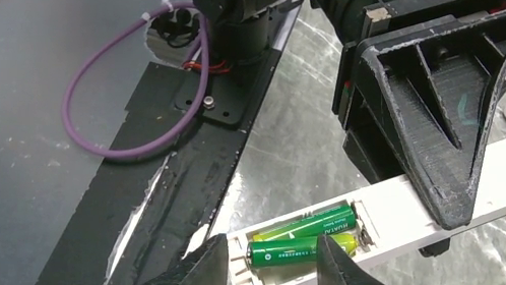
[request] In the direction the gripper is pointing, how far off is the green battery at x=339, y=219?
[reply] 1.6 centimeters.
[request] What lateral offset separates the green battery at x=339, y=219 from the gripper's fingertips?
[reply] 2.8 centimeters to the right.
